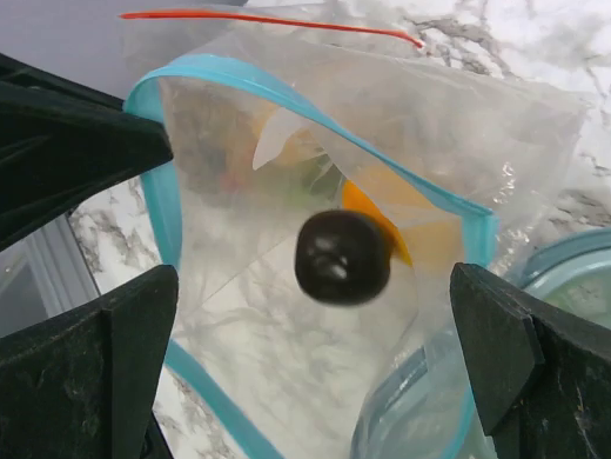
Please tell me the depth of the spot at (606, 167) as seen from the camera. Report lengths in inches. 13.2
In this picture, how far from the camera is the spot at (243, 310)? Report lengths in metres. 0.483
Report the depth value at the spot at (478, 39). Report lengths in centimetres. 40.6
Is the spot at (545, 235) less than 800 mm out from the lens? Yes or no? yes
